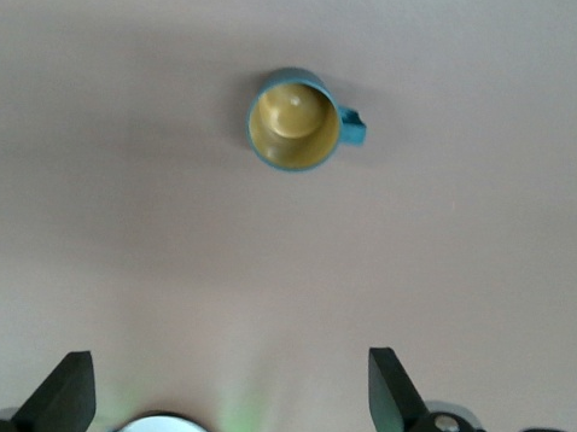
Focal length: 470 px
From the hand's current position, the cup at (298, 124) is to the right.
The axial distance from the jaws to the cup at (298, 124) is 33 cm.
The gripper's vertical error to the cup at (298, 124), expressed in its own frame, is 9 cm up.
